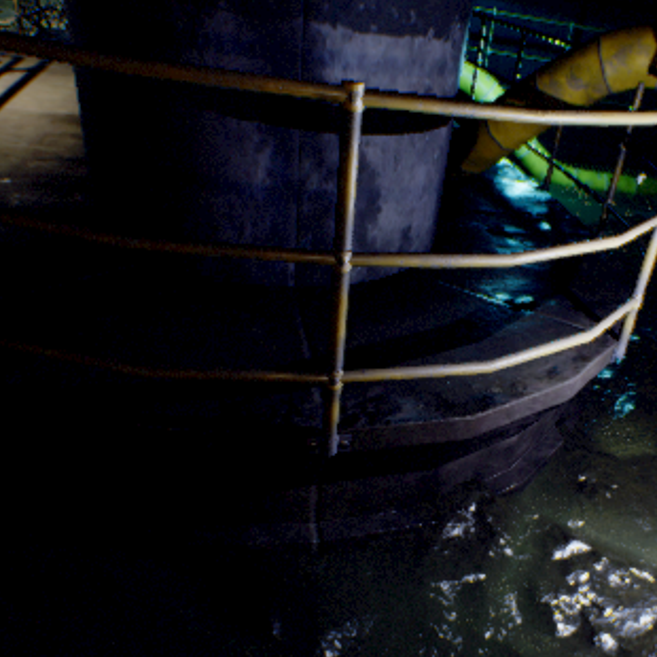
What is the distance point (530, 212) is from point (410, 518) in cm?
339

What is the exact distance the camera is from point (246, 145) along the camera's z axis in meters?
3.57

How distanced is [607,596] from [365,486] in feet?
4.02

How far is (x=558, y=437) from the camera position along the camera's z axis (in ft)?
12.9

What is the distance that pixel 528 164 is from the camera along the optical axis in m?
9.99

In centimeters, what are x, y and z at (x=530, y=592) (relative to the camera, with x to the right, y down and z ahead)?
(96, 125, 296)

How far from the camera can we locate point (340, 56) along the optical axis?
343 cm

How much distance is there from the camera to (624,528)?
335 cm

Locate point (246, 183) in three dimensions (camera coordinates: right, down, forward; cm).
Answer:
(-36, -69, 366)

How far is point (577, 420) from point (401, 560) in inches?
67.8

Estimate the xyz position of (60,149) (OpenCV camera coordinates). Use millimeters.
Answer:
(-1941, -1293, 5871)

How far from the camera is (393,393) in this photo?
2.97m

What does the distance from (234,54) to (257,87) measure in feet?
4.65

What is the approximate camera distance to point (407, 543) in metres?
3.17

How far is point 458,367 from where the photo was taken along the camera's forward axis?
8.70ft

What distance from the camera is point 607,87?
4907mm
